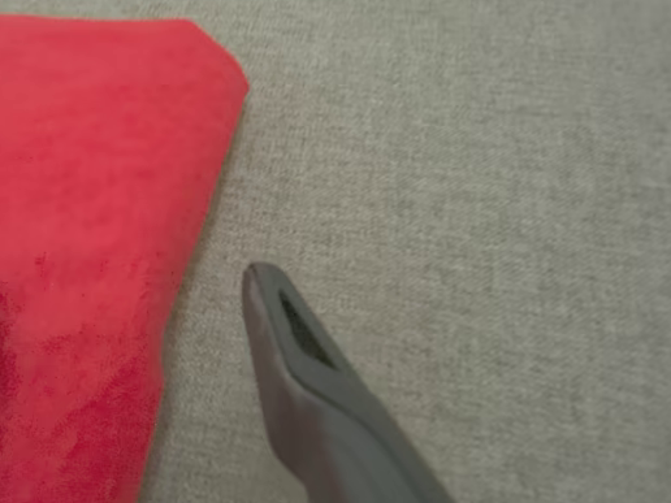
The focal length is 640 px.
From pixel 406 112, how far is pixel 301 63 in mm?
32

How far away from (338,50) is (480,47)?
35 mm

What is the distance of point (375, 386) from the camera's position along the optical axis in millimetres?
123

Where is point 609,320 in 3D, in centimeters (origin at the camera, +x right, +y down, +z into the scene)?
(4.8, 1.3, 13.5)

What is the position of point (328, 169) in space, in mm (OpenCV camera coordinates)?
(-2, -19, 152)

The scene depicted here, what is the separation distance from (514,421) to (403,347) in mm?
22

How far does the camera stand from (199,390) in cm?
11.9

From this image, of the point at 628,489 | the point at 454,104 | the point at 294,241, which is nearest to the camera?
the point at 628,489

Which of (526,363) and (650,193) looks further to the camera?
(650,193)

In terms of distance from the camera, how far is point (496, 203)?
0.489ft

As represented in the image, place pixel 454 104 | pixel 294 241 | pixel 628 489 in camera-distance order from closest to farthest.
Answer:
pixel 628 489 → pixel 294 241 → pixel 454 104

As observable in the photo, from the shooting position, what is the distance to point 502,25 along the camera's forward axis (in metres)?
0.186

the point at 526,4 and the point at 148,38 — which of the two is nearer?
the point at 148,38

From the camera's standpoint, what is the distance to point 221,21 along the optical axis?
187 millimetres

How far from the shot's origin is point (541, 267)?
141 millimetres

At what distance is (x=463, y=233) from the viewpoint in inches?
5.68

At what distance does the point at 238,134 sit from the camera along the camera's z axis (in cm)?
15.8

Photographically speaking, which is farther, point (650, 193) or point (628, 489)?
point (650, 193)

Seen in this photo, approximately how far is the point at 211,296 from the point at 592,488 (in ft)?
0.236

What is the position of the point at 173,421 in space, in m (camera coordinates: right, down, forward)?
(-0.029, 0.031, 0.115)

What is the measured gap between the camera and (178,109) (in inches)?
5.32
